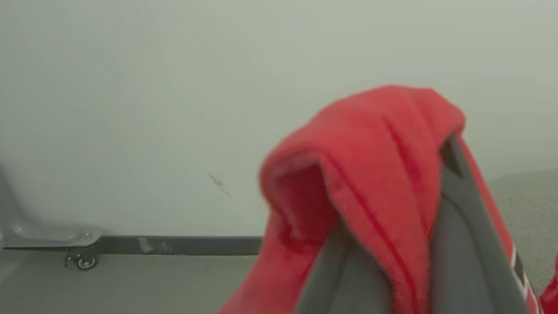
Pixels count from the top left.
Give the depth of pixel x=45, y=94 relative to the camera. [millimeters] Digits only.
1000
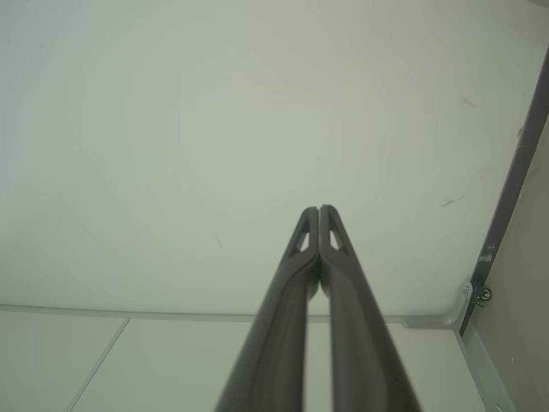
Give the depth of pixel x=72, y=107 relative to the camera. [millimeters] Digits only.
736
